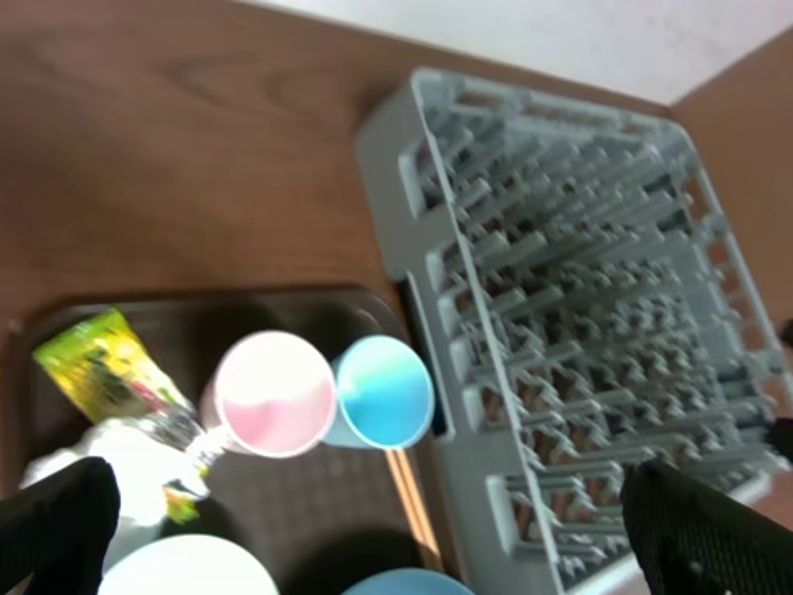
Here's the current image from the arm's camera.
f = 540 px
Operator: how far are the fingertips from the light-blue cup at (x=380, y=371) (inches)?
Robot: 12.0 in away.
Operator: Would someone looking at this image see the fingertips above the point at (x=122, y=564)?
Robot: Yes.
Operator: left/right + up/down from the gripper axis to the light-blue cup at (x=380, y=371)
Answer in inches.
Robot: You'd move 0.2 in right and 6.0 in down.
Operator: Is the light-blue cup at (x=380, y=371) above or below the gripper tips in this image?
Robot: The light-blue cup at (x=380, y=371) appears above the gripper tips in the image.
